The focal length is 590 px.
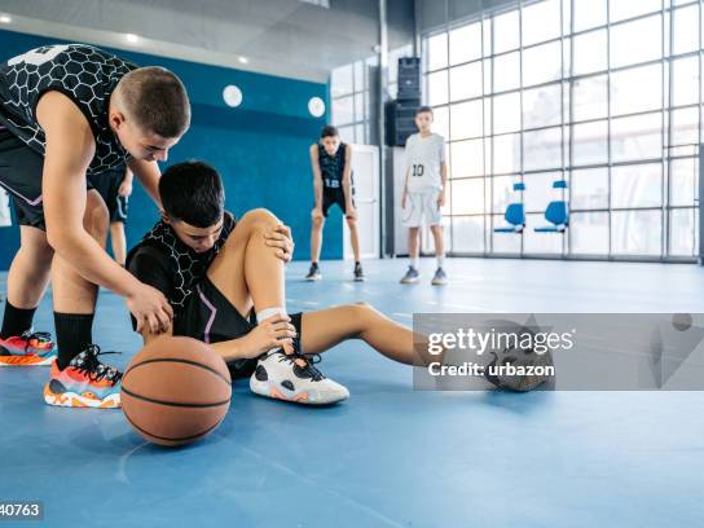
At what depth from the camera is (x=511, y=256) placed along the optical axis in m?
10.3

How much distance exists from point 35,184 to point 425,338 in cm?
124

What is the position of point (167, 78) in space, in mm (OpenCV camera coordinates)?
(-412, -415, 1299)

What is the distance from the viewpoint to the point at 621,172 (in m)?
9.12

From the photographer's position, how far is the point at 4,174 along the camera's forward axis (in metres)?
1.77

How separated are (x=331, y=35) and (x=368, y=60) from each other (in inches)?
42.3

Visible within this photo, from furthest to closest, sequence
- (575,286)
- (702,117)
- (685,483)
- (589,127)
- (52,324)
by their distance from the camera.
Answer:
(589,127)
(702,117)
(575,286)
(52,324)
(685,483)

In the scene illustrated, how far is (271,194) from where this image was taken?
927 cm

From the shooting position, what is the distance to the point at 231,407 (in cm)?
155

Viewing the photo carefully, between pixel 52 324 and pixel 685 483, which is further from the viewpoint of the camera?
pixel 52 324

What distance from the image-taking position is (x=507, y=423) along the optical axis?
1357 millimetres

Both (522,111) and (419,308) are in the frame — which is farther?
(522,111)

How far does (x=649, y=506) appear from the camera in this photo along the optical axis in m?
0.92

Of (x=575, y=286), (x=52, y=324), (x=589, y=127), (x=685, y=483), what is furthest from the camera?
(x=589, y=127)

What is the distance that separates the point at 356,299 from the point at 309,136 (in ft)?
20.6

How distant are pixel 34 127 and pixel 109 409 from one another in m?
0.82

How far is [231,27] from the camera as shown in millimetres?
8766

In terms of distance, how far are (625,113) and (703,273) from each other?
3.78 m

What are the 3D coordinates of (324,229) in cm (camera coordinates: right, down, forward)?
(-48, -59, 1012)

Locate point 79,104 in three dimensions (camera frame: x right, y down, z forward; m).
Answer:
(-0.65, -0.38, 1.39)

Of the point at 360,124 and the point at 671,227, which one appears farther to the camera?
the point at 360,124

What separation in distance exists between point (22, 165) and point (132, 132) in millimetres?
657

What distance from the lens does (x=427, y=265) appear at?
26.7 feet
